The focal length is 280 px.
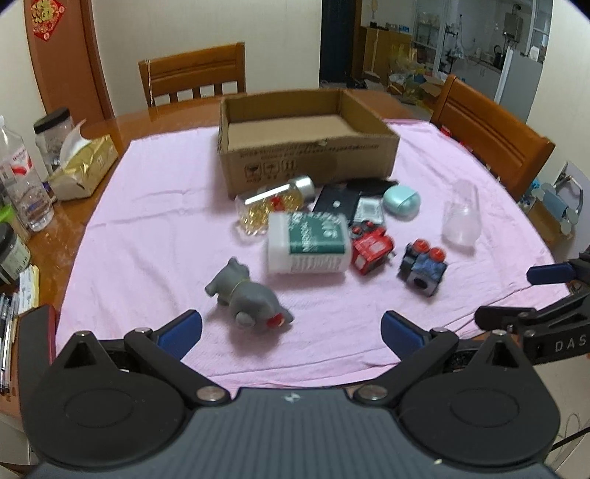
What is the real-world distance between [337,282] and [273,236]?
0.081 metres

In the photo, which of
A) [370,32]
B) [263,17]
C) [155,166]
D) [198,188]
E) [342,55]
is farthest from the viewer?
[342,55]

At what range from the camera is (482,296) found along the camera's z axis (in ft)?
0.863

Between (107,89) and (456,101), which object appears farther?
(107,89)

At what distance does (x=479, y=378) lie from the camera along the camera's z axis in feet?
0.181

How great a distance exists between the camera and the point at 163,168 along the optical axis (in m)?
0.421

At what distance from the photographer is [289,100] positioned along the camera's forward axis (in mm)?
498

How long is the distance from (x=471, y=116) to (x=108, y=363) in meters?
0.798

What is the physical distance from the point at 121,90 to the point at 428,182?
235.6cm

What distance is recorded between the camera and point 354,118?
47.2cm

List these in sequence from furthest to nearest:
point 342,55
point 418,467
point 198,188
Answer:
point 342,55
point 198,188
point 418,467

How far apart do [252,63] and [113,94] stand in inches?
46.64

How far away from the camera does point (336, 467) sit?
0.037 metres

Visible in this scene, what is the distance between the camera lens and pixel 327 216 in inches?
11.24

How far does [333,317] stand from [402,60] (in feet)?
12.913

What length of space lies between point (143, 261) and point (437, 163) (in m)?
0.495

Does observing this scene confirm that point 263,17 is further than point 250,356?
Yes

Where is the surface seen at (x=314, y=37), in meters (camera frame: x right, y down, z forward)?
(0.173, -1.623, 1.654)

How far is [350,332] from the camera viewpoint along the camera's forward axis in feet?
0.797

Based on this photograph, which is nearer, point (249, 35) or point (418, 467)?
point (418, 467)

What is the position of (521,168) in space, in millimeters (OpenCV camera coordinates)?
(479, -166, 404)

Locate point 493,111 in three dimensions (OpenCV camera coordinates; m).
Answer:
(0.488, -0.329, 0.467)

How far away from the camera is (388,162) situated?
1.218ft
